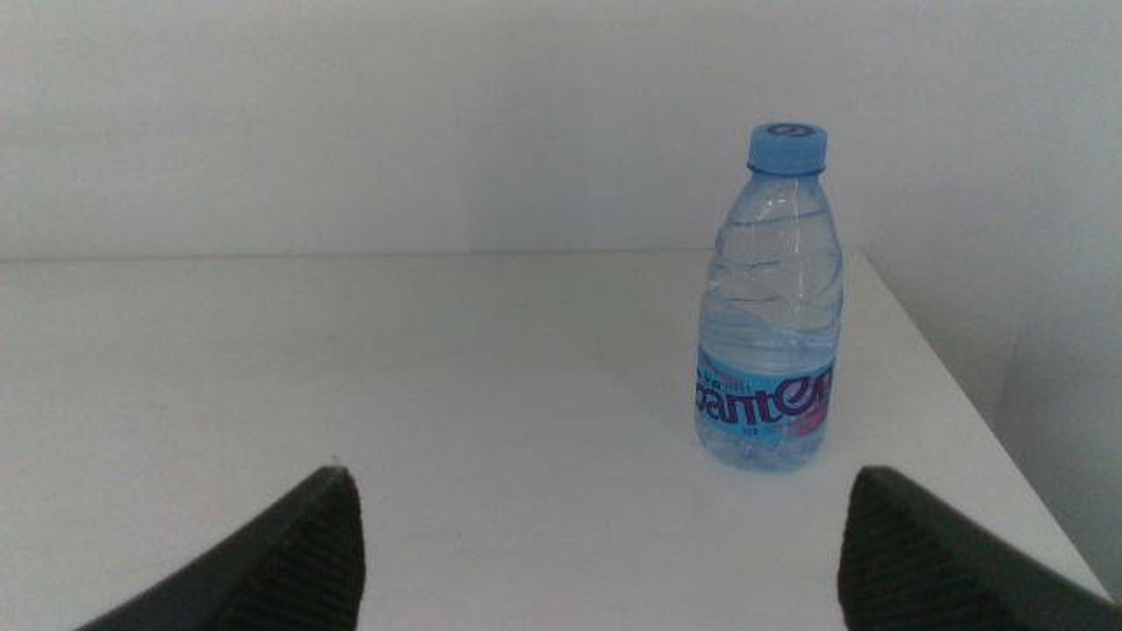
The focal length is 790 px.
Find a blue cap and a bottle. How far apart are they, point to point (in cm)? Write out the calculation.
Blue cap: pixel (789, 142), depth ≈ 33.4 cm
Bottle: pixel (768, 326), depth ≈ 36.3 cm
Offset across the image ≈ 7.8 cm
Depth offset = 36.3 - 33.4 = 2.9 cm
Distance = √(offset across the image² + depth offset²) = √(7.8² + 2.9²) = 8.3 cm
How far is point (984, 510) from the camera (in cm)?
37.0
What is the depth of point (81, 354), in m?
0.517
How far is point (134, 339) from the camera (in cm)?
53.3
